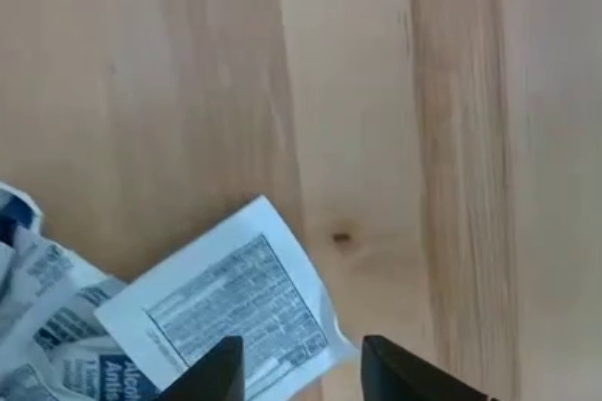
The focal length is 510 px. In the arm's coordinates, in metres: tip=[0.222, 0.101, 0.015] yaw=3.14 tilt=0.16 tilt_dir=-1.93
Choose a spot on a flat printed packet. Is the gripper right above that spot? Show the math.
Flat printed packet: pixel (233, 308)
Going straight down, the gripper lands at: (302, 322)
Offset right in the picture ≈ -0.019 m
Offset up in the picture ≈ 0.005 m
Picture right, in the arm's axes = (cos(yaw), sin(yaw)) = (cos(3.14), sin(3.14)) = (-1.000, 0.002)
Picture up, in the arm's axes = (-sin(yaw), cos(yaw)) = (-0.002, -1.000)
Move = offset right × picture right + offset up × picture up = -0.019 × (-1.000, 0.002) + 0.005 × (-0.002, -1.000) = (0.019, -0.005) m
Target = tip + move = (0.222, 0.101) + (0.019, -0.005) = (0.241, 0.096) m
Distance to move = √(0.019² + (-0.005)²) = 0.01965 m
Lined up (within 0.02 m)? 0.01965 < 0.02, so yes
